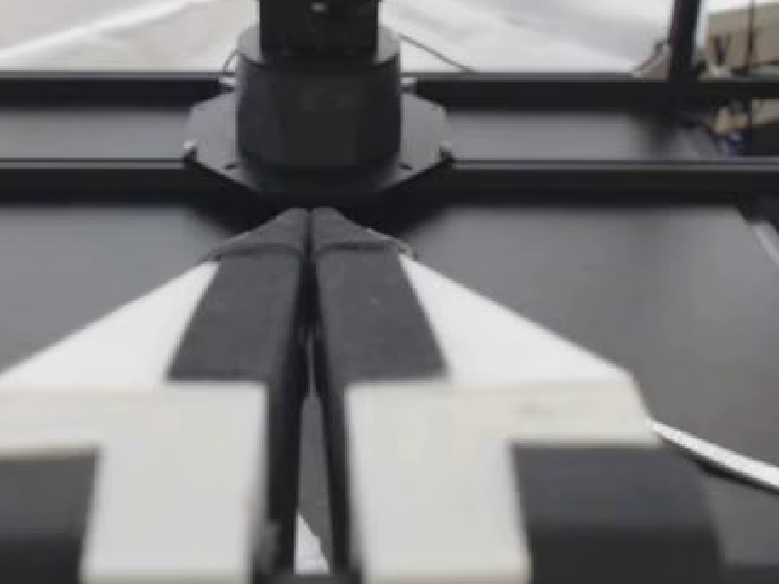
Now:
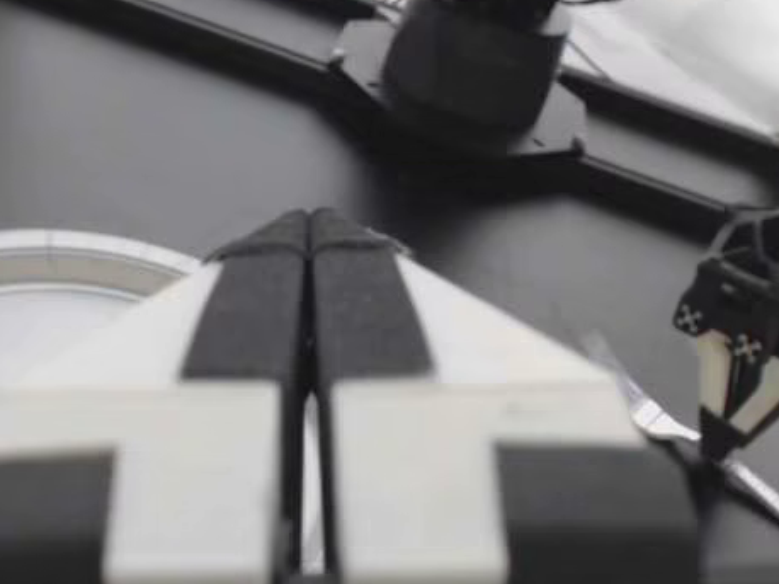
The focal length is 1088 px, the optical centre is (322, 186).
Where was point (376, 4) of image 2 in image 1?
[218, 75]
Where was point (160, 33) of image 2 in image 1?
[12, 186]
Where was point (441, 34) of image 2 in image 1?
[278, 98]
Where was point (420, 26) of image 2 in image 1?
[256, 95]
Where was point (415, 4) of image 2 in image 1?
[245, 74]
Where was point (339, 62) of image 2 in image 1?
[192, 154]
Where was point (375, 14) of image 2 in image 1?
[219, 87]
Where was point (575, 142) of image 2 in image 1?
[442, 152]
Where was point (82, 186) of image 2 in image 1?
out of view
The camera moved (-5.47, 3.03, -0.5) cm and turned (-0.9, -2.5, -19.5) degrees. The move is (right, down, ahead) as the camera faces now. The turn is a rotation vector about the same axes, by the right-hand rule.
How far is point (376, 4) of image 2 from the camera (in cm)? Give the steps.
In image 1: (218, 75)
Lens distortion: small
With the camera's turn undone = (218, 75) rotated by (0.9, 2.5, 19.5) degrees = (310, 38)
Disparity in x = 310 - 376 = -66 px
Pixels from centre = 310 - 322 = -12 px
Depth = (focal length * move right - pixels from centre * move ahead) / disparity = (1088 * (-5.47) - (-12) * (-0.5)) / (-66) = (-5951.36 - 6) / (-66) = -5957.36 / (-66) = 90.3 cm
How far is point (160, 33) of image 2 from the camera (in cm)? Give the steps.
In image 1: (12, 186)
Lens distortion: small
With the camera's turn undone = (12, 186) rotated by (0.9, 2.5, 19.5) degrees = (82, 75)
Disparity in x = 82 - 160 = -78 px
Pixels from centre = 82 - 322 = -240 px
Depth = (focal length * move right - pixels from centre * move ahead) / disparity = (1088 * (-5.47) - (-240) * (-0.5)) / (-78) = (-5951.36 - 120) / (-78) = -6071.36 / (-78) = 77.8 cm
